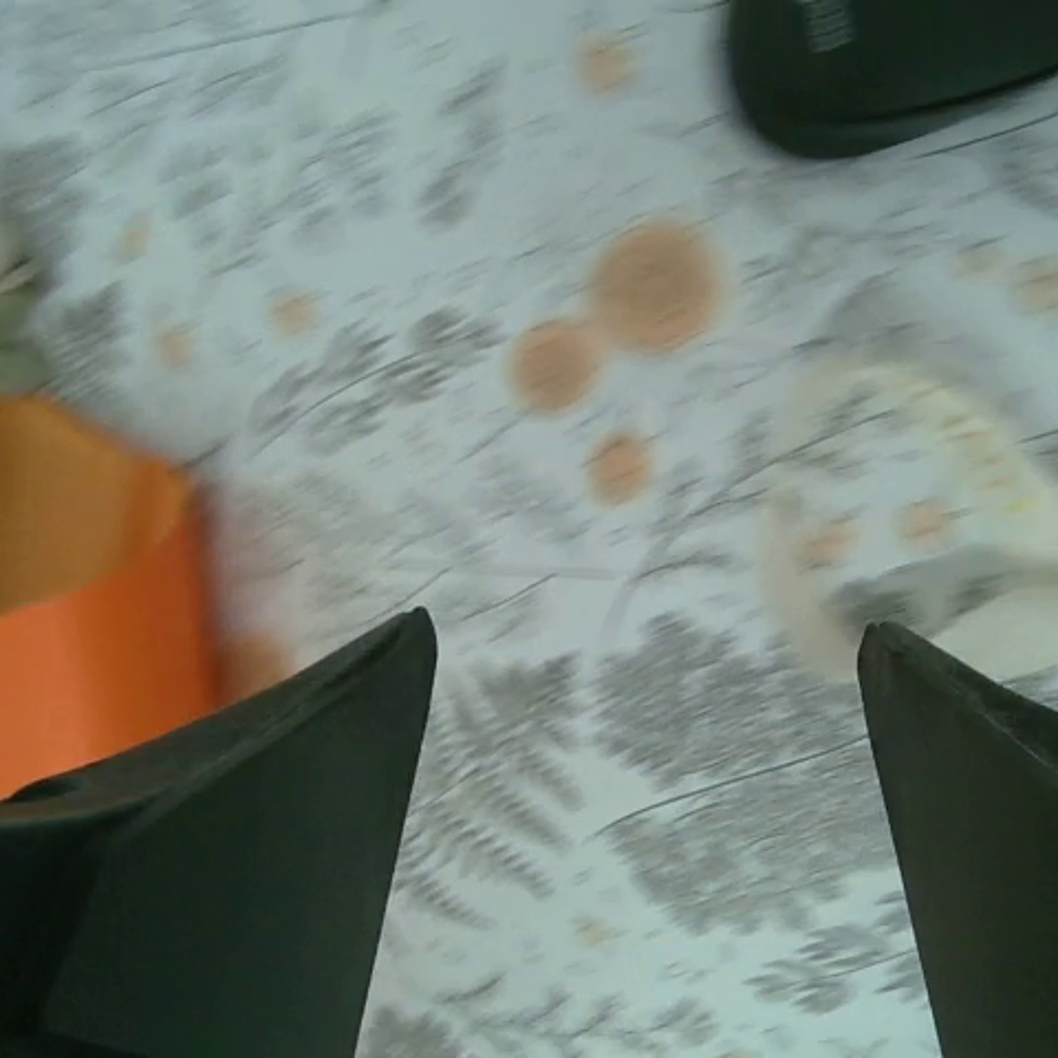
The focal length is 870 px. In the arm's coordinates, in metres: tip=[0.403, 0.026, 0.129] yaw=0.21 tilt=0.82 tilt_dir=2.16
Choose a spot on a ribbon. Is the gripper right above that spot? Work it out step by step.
Ribbon: at (959, 430)
Spot straight below the gripper: (794, 546)
Error right in the image ≈ 0.044 m
Error up in the image ≈ 0.035 m
Image right, in the arm's axes = (cos(yaw), sin(yaw)) = (cos(0.21), sin(0.21)) = (0.978, 0.208)
Image up, in the arm's axes = (-sin(yaw), cos(yaw)) = (-0.208, 0.978)
Move = error right * image right + error up * image up = 0.044 * (0.978, 0.208) + 0.035 * (-0.208, 0.978) = (0.036, 0.043) m
Goal = tip + move = (0.403, 0.026) + (0.036, 0.043) = (0.439, 0.069) m
Length of the move = sqrt(0.036^2 + 0.043^2) = 0.056 m
Lined up (within 0.02 m)? 0.056 >= 0.02, so no
